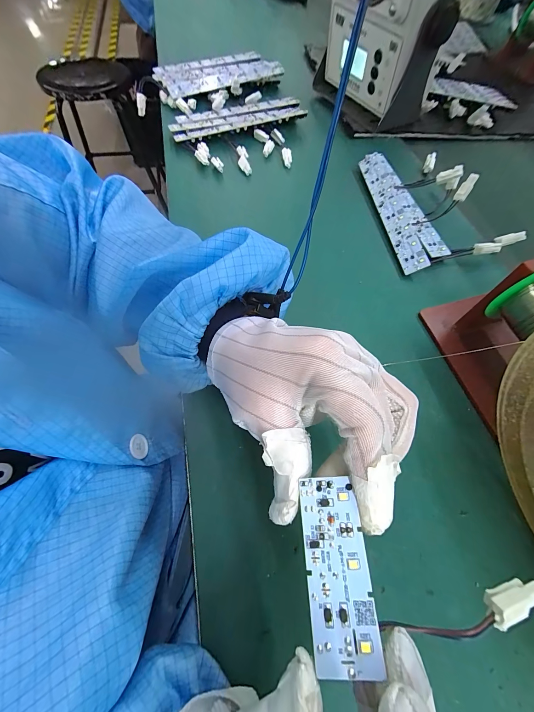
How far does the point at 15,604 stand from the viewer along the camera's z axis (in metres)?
0.135

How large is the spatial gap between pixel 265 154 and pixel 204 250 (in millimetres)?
294

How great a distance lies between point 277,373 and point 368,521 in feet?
0.238

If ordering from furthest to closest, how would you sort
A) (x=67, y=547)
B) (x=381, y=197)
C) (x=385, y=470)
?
(x=381, y=197)
(x=67, y=547)
(x=385, y=470)

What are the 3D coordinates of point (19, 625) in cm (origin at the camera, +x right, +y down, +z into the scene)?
(-11.6, 12.6, 13.0)

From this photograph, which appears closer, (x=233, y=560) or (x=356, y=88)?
(x=233, y=560)

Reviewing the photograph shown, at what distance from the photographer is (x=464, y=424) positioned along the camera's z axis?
22.8 centimetres

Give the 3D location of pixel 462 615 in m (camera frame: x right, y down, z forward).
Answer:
(0.122, 0.162, 0.173)

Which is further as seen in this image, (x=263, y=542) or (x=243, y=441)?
(x=243, y=441)

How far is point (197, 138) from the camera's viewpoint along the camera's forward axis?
1.247 ft

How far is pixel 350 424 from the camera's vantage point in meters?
0.118

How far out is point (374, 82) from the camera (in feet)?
1.289

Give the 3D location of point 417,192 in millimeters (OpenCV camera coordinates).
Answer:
(195, -212, 361)

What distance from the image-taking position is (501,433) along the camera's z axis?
0.198 m

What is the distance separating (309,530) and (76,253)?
26.4cm

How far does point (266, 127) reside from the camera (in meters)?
0.392

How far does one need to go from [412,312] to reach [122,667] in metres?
0.326

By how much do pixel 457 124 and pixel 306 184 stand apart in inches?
10.30

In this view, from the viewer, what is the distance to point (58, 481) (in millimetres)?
164

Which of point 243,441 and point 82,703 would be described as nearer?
point 82,703

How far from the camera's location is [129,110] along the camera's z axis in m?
1.258

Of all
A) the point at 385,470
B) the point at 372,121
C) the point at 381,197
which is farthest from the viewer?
the point at 372,121

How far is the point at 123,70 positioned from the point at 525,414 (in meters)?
1.817
